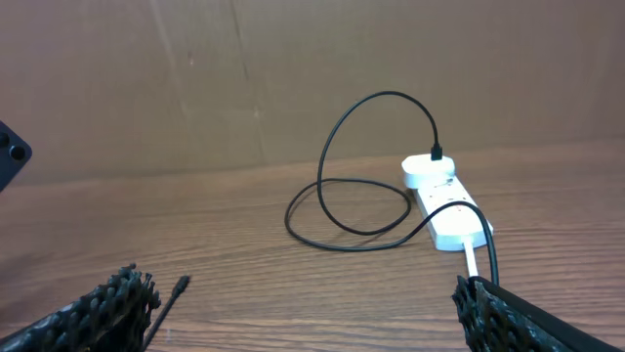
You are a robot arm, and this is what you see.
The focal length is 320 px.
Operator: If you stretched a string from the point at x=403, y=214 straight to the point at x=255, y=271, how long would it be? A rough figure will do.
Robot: 8 inches
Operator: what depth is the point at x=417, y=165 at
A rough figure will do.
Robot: 18 inches
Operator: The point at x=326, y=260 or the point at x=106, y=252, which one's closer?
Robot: the point at x=326, y=260
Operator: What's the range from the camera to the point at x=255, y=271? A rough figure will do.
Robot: 15 inches
